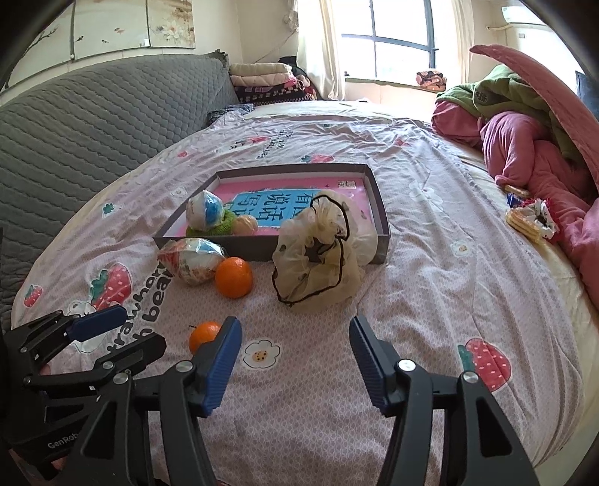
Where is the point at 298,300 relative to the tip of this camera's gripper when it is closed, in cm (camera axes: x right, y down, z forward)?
(0.0, -0.3, 7.0)

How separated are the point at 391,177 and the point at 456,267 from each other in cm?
25.0

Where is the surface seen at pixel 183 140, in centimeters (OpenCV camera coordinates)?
(-51.6, -55.1, 84.1)

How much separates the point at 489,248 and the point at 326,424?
302mm

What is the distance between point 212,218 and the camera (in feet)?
0.854

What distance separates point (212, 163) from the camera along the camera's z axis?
527 millimetres

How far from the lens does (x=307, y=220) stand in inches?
8.00

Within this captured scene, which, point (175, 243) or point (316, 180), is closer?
point (175, 243)

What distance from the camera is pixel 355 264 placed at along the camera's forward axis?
0.194 m

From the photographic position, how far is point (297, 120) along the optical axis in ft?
2.695

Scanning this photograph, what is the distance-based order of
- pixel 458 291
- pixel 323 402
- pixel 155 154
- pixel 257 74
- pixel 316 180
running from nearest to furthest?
pixel 323 402, pixel 458 291, pixel 316 180, pixel 155 154, pixel 257 74

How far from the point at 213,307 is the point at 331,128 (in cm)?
69.5

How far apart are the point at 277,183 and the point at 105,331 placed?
0.364m

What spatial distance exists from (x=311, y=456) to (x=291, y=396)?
5.1 centimetres

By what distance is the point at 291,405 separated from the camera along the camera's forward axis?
0.147 m

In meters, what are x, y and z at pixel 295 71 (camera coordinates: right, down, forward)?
(-0.014, -1.742, 1.572)

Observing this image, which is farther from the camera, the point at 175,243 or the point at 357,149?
the point at 357,149

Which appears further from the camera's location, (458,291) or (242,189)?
(242,189)

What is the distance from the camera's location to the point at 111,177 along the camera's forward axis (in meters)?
0.604

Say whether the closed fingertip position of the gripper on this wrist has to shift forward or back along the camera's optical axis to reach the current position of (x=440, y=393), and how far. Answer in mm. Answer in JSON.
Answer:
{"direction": "back", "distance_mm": 68}

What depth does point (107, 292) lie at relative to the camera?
235 millimetres

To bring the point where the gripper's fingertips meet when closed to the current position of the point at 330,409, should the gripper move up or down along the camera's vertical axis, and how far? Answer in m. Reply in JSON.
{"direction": "down", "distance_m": 0.071}

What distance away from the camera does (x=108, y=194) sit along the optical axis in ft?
1.678

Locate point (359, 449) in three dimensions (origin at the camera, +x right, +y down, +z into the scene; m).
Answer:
(0.043, 0.129, 0.115)

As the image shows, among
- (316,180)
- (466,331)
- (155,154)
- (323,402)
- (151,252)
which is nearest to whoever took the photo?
(323,402)

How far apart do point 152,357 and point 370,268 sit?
217 mm

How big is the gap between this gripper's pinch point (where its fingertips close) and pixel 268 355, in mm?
74
